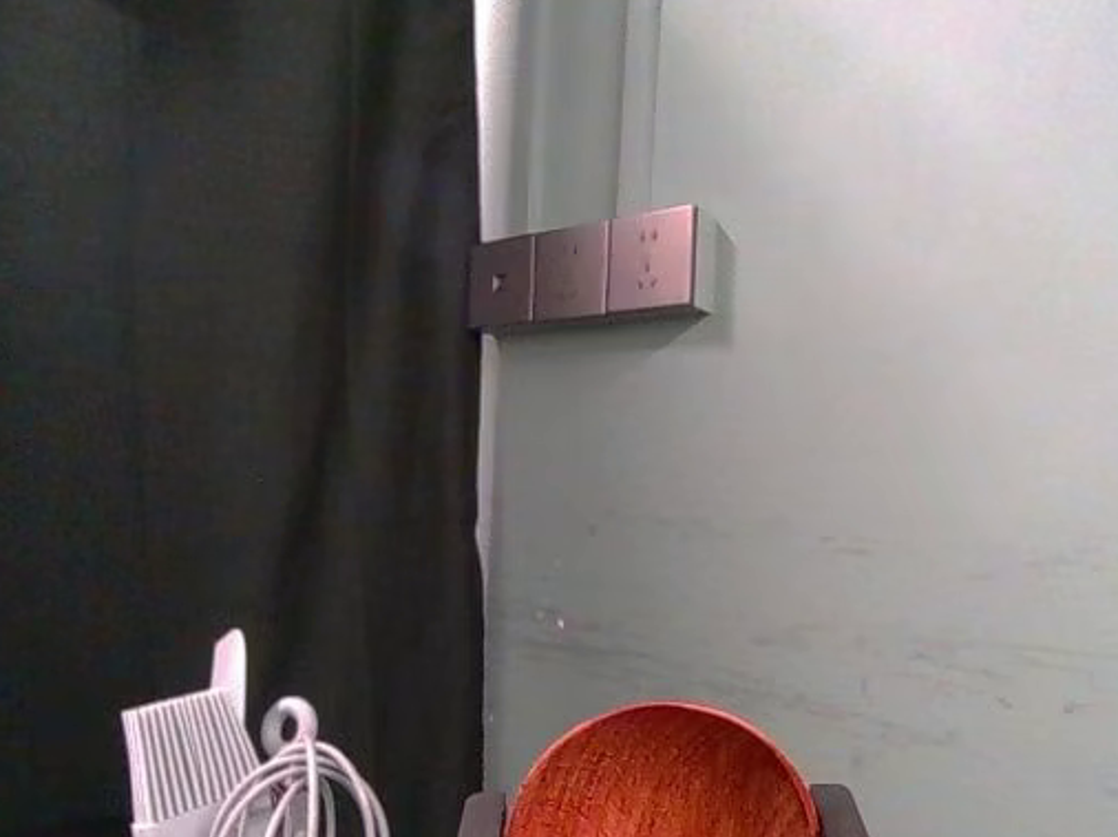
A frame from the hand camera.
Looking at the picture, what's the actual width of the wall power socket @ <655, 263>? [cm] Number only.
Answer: 8.8
